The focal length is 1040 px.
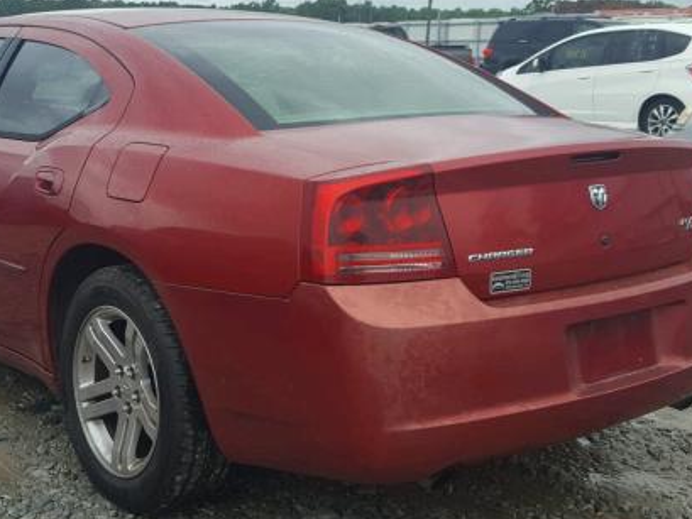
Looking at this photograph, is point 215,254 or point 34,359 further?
point 34,359

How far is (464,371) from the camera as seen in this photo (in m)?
2.44

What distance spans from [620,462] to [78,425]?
1779 mm

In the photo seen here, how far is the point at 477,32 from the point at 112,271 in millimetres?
30963

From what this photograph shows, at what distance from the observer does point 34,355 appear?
342 cm

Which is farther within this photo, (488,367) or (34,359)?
(34,359)

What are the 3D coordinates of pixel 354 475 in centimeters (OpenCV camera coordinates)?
(2, 52, 251)

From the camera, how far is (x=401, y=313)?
2399 mm

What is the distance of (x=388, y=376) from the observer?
2388mm

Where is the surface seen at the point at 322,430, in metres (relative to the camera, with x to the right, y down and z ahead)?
(-0.06, 0.41, 2.48)

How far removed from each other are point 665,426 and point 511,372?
1575 millimetres

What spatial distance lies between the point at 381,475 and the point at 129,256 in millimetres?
932

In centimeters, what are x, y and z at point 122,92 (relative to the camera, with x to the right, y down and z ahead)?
(-70, -52, 320)

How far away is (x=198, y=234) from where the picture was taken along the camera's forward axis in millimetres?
2658

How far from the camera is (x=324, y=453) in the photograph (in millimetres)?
2520

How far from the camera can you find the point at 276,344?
250 cm

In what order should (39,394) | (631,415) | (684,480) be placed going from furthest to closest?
1. (39,394)
2. (684,480)
3. (631,415)

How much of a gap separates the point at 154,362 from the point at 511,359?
97 centimetres

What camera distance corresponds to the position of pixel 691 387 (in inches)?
115

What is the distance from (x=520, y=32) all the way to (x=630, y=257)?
17.8m

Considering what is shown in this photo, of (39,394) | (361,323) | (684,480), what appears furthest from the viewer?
(39,394)

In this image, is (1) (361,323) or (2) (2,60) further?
(2) (2,60)

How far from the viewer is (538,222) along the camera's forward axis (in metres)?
2.59
